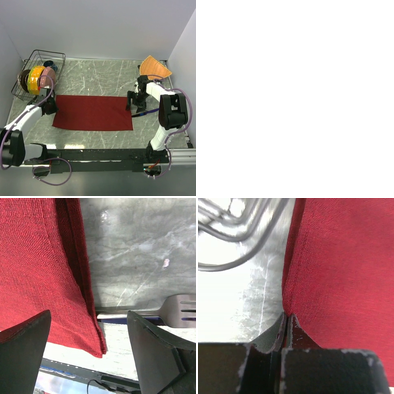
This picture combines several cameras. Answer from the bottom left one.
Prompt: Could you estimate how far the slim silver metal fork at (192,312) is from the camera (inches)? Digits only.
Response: 5.1

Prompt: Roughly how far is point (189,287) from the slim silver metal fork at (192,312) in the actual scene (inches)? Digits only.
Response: 0.8

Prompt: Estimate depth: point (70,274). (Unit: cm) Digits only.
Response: 13.2

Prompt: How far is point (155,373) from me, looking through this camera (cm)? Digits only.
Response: 8.3

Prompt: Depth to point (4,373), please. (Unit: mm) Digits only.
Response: 76

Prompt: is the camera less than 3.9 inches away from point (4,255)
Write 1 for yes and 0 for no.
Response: 0

